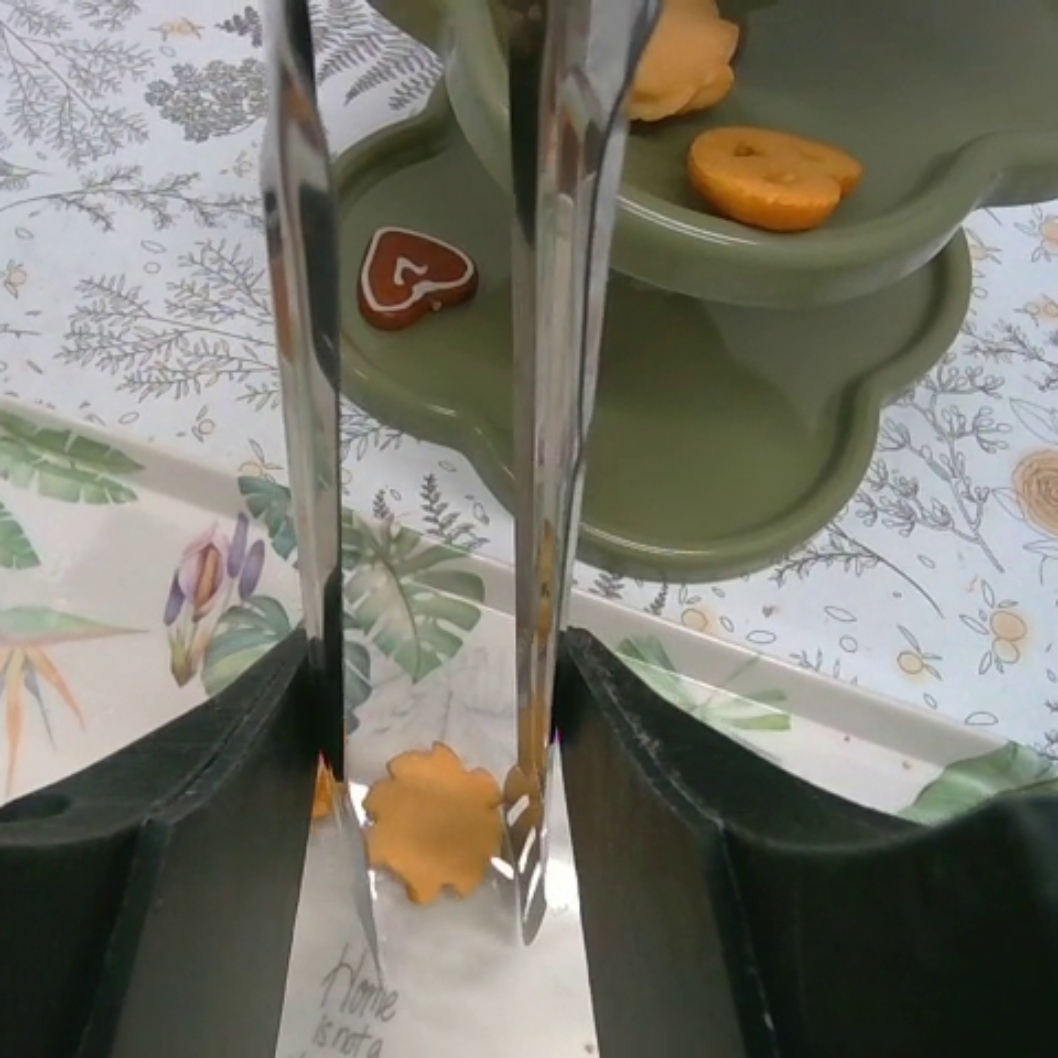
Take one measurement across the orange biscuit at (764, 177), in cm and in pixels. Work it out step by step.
Physical size ≈ 3.3 cm
Opposite edges: (689, 159), (841, 197)
Size in pixels = √((841 - 689)² + (197 - 159)²) = 157 px
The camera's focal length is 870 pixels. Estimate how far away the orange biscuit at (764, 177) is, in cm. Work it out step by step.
Distance = focal length × physical size / size in pixels = 870 × 3.3 / 157 = 18.3 cm
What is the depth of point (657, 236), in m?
0.190
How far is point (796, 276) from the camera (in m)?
0.190
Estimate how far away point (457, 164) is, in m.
0.383
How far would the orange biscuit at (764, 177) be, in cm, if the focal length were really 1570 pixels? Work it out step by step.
Distance = focal length × physical size / size in pixels = 1570 × 3.3 / 157 = 33.0 cm
